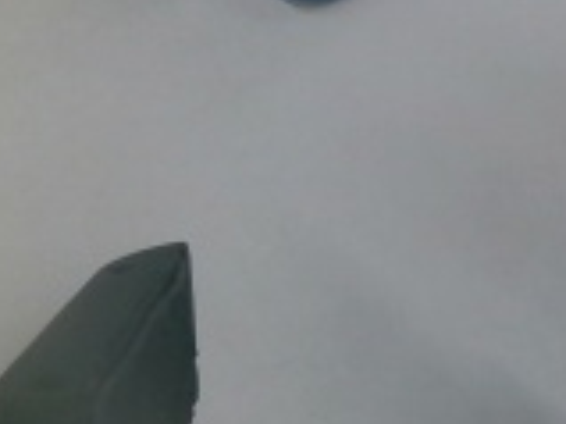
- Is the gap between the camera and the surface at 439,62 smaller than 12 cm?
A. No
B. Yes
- A
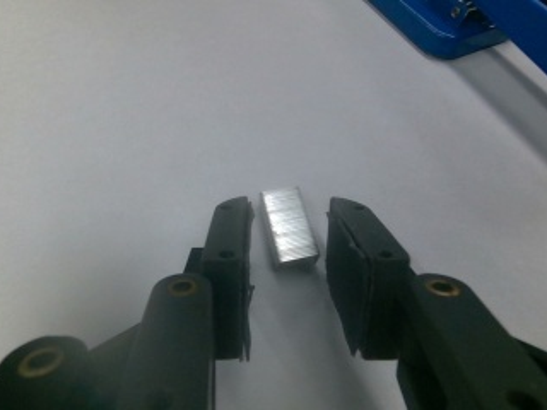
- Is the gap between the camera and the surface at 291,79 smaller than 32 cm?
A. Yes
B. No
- A
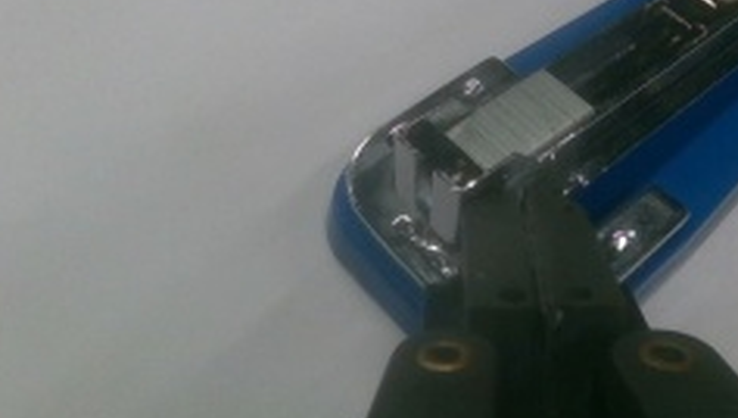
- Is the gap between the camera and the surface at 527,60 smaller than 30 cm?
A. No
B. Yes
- B
